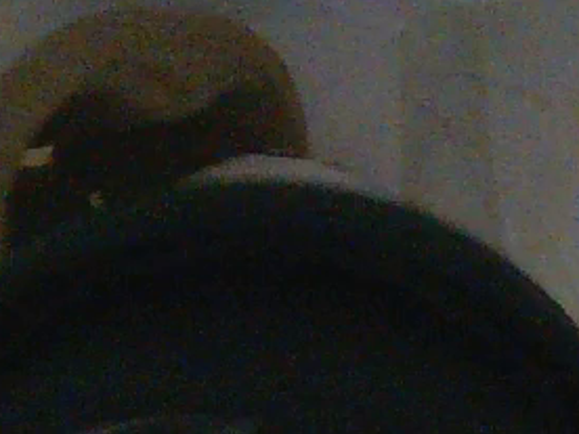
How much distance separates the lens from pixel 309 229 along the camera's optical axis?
79 mm

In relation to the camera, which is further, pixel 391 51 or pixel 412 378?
pixel 391 51

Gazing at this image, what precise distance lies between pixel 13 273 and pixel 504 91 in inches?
5.99

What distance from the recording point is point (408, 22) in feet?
0.657

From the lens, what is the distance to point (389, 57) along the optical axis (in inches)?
7.93

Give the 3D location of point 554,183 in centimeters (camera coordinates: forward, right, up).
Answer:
(21.0, 6.7, 0.8)

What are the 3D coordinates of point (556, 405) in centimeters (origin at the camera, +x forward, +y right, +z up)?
(8.1, 2.7, -1.9)

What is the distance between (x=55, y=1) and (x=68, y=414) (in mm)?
142

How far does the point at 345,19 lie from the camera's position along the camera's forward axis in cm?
19.9

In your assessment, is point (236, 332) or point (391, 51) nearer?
point (236, 332)

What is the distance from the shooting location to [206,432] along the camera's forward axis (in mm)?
71

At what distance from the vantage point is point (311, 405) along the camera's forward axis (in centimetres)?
7.2

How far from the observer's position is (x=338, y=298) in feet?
0.256

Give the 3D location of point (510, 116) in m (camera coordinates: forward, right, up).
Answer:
(0.206, 0.055, 0.025)

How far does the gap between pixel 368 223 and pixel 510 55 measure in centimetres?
13.9

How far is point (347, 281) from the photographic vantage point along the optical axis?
0.079m

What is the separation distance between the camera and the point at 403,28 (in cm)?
20.1

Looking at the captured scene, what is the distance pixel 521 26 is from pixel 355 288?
0.144 m
